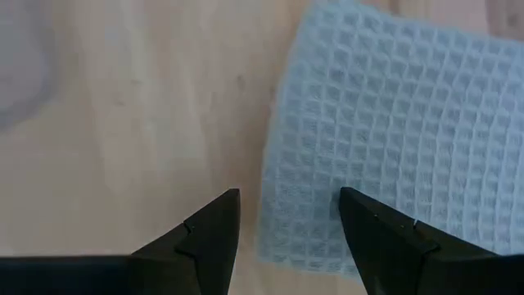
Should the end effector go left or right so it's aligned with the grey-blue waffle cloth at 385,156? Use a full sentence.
The grey-blue waffle cloth at 385,156 is positioned to the gripper's right.
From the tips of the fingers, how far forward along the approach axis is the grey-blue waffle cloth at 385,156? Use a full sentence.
The along-axis distance from the fingertips to the grey-blue waffle cloth at 385,156 works out to 7 millimetres.
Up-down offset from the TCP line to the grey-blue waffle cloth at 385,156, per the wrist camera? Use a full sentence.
In the tool frame, the up-or-down offset from the tool line to the grey-blue waffle cloth at 385,156 is 15 millimetres up.
